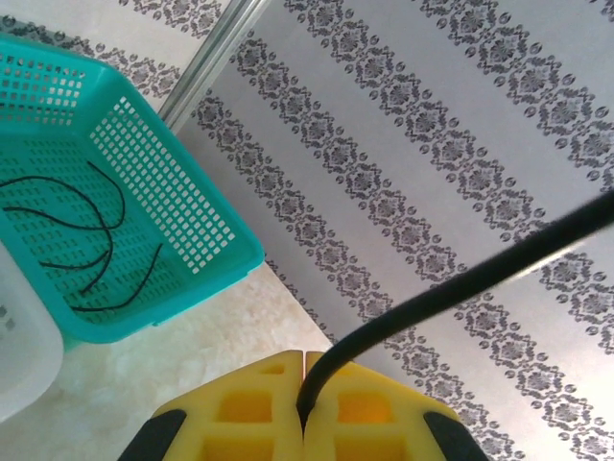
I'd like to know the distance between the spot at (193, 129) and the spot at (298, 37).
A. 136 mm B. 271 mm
B
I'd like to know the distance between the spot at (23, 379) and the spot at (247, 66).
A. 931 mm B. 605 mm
B
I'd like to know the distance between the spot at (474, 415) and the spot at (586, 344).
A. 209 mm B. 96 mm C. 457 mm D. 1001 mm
A
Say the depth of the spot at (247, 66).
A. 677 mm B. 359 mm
A
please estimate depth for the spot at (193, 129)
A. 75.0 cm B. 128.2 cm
A
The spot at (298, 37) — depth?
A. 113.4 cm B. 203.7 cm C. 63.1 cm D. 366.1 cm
C
